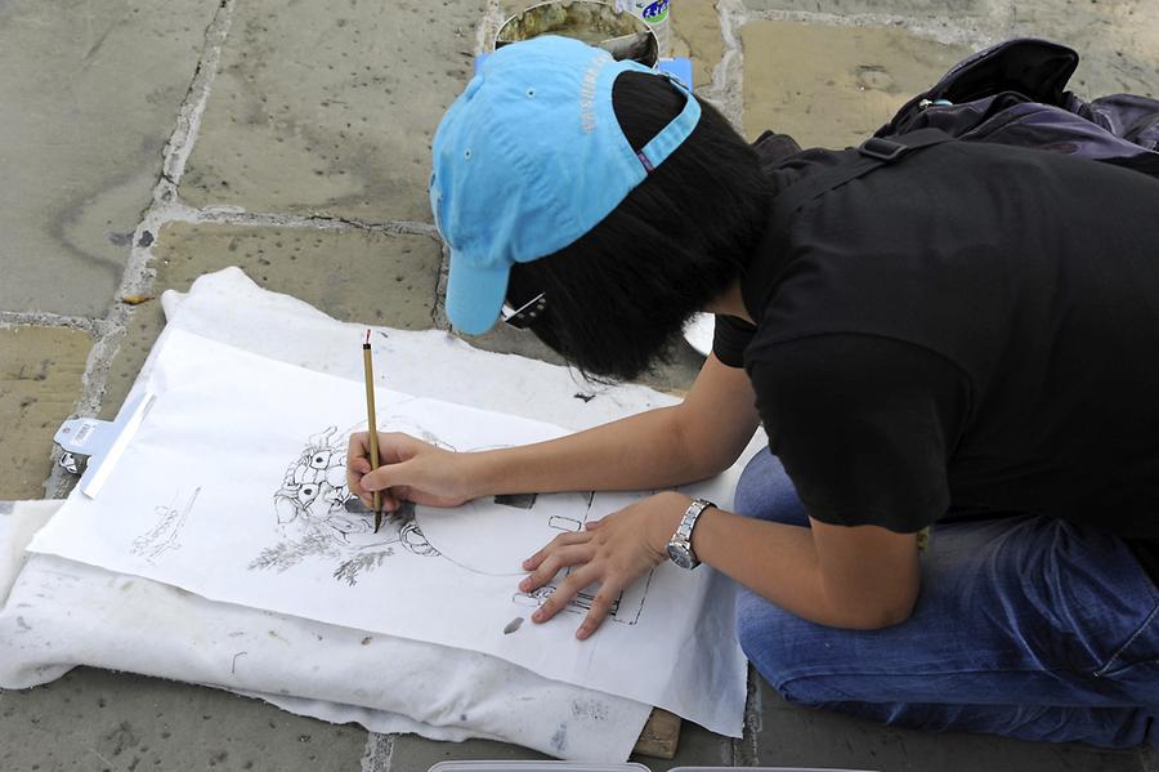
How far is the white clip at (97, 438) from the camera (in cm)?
130.7
